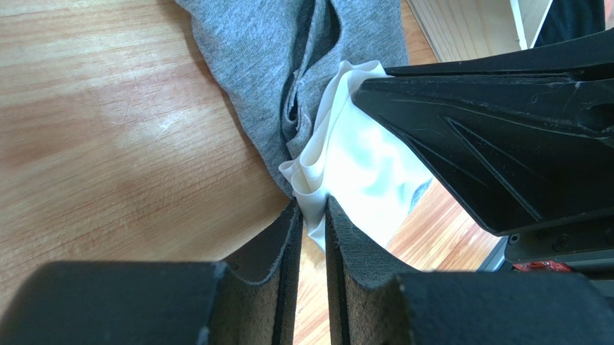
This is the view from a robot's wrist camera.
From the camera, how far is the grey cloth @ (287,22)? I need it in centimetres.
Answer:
Approximately 11.9 centimeters
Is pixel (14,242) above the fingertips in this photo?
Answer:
No
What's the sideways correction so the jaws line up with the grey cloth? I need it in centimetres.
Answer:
Left by 0.9 centimeters
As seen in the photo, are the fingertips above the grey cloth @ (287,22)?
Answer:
No
